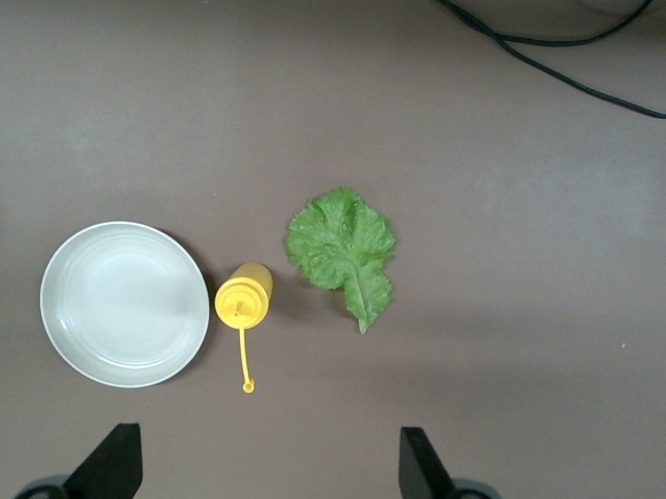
[request] What is the depth gap between the gripper fingertips and the lettuce leaf, along the approach direction only?
[reply] 0.356m
[request] How far to the left or right of where the gripper is pointing is the lettuce leaf?
[reply] right 0.056m
[request] fingertips to the yellow squeeze bottle, forward component along the approach axis only?
[reply] 0.221m
[request] What two moves in the plane at right angles to the fingers would put the TCP in line with the yellow squeeze bottle?
[reply] left 0.038m, then up 0.017m
